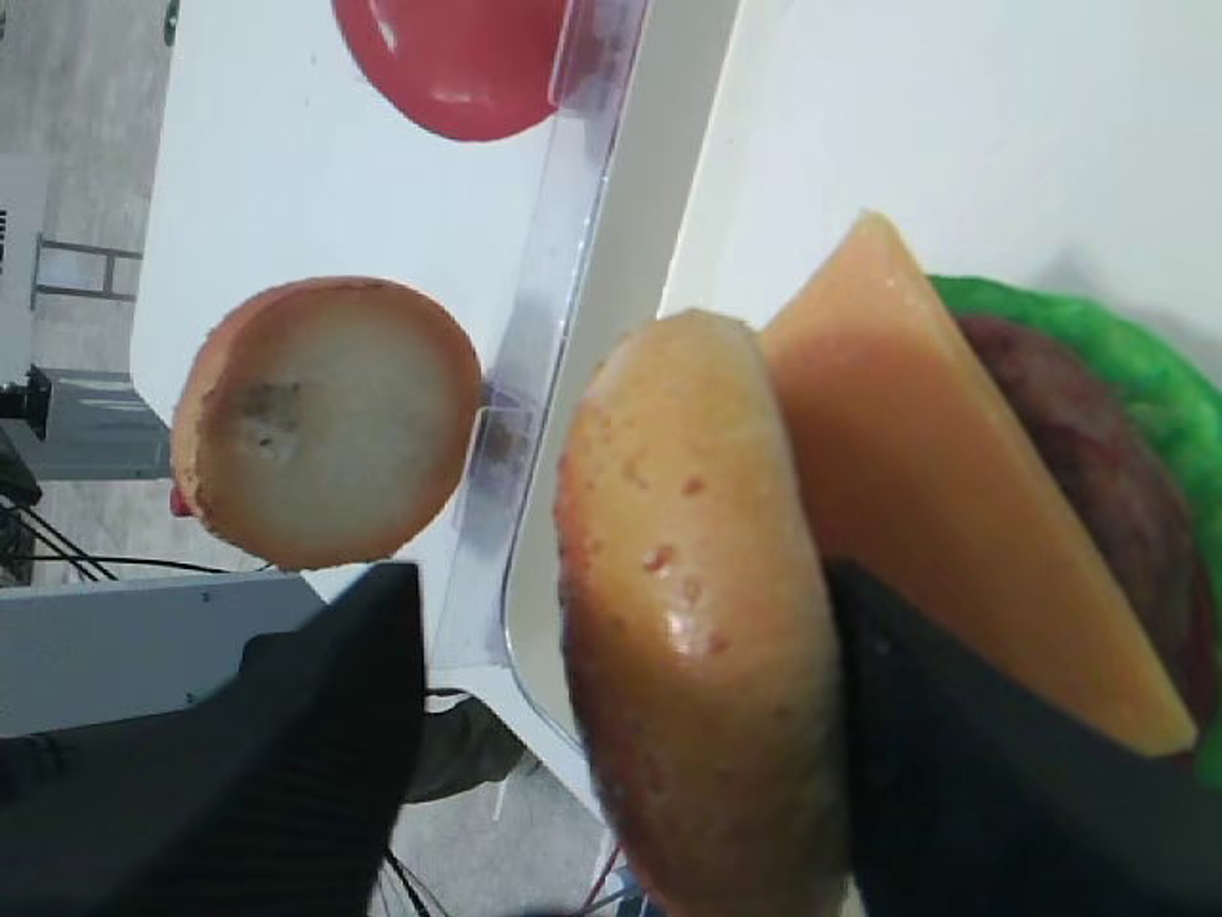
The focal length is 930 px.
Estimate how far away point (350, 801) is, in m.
0.092
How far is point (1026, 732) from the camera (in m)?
0.078
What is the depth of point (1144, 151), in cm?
17.8
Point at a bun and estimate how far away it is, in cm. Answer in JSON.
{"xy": [329, 405], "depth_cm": 28.3}
